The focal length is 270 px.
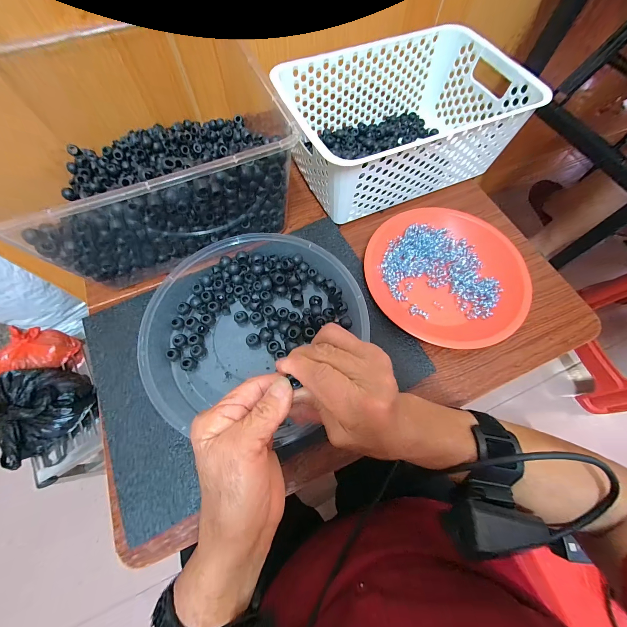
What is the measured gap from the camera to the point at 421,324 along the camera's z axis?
329 millimetres

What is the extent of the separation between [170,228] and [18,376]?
1.919ft

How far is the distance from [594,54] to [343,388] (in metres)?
0.783

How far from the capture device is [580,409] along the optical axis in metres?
0.784

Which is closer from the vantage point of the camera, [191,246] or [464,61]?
[191,246]

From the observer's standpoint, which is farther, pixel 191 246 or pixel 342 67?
pixel 342 67

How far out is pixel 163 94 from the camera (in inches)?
16.67

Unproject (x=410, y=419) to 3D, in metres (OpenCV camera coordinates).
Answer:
(0.076, 0.084, 0.215)

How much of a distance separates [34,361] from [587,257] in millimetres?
1784

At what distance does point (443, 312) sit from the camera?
1.114 ft

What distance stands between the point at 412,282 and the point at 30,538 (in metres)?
1.324

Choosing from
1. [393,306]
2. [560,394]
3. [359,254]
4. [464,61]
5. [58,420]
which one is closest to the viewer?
[393,306]

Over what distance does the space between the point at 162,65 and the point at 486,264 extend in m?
0.535

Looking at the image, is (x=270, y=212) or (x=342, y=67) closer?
(x=270, y=212)

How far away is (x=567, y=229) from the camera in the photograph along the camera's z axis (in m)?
0.766

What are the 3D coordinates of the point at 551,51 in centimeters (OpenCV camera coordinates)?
(45.0, -49.5, 51.6)

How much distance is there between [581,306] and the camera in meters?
0.344

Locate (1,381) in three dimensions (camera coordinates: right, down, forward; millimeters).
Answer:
(-643, 140, 563)

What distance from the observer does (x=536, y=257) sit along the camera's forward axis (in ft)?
1.220

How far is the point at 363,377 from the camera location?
0.602ft

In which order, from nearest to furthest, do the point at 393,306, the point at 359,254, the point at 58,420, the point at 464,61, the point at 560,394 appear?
the point at 393,306 < the point at 359,254 < the point at 464,61 < the point at 58,420 < the point at 560,394

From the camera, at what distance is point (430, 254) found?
1.178ft

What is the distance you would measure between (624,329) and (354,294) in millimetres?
1204
